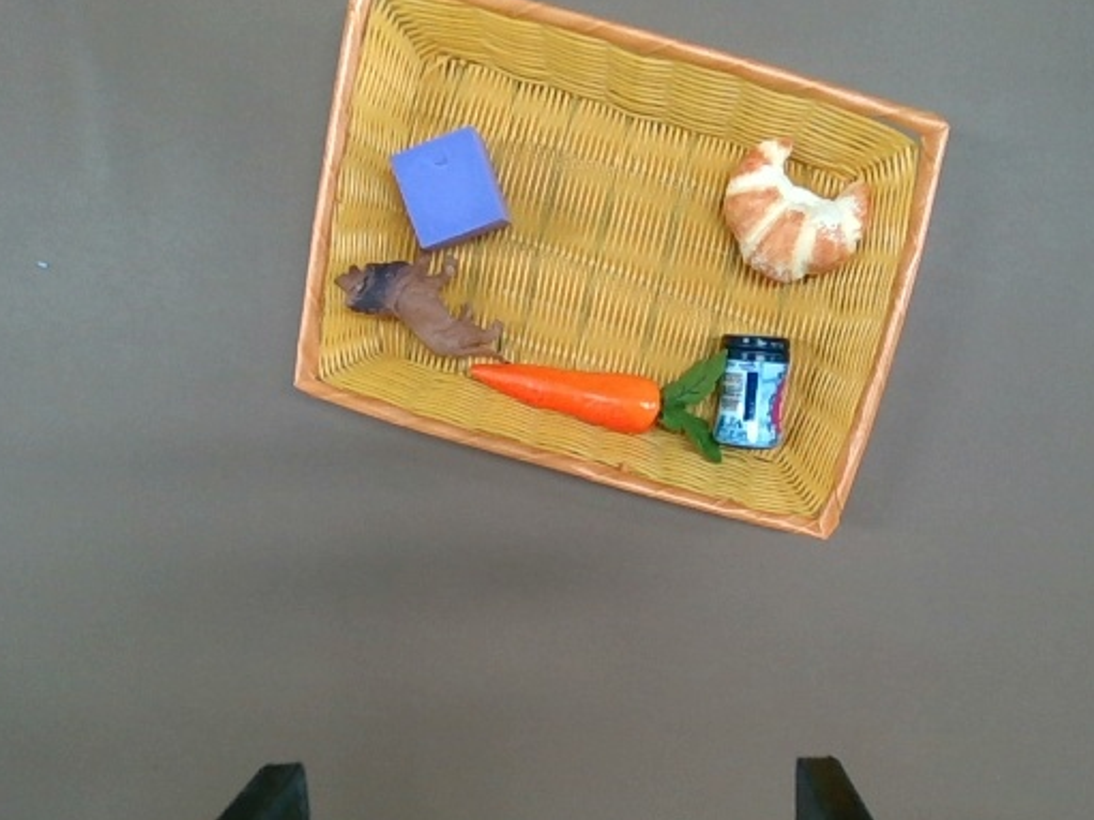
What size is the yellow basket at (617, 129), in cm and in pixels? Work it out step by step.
Physical span: about 39.5 cm
Edges: (323, 175), (897, 332)
Span in pixels = sqrt((897 - 323)^2 + (332 - 175)^2) = 595 px
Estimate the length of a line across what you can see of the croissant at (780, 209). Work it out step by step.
Physical span: about 9.6 cm
Edges: (729, 182), (853, 249)
Span in pixels = sqrt((853 - 729)^2 + (249 - 182)^2) = 141 px
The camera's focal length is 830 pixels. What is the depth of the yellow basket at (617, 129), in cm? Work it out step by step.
Distance from the camera = focal length * physical span / span in pixels = 830 * 39.5 / 595 = 55.1 cm
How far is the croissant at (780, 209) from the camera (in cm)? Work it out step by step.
Distance from the camera = focal length * physical span / span in pixels = 830 * 9.6 / 141 = 56.5 cm
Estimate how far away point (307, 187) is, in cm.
60.9
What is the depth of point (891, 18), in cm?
57.4
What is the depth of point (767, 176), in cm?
56.0
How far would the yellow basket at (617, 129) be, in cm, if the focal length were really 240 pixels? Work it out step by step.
Distance from the camera = focal length * physical span / span in pixels = 240 * 39.5 / 595 = 15.9 cm
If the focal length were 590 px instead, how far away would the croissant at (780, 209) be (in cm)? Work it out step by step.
Distance from the camera = focal length * physical span / span in pixels = 590 * 9.6 / 141 = 40.2 cm
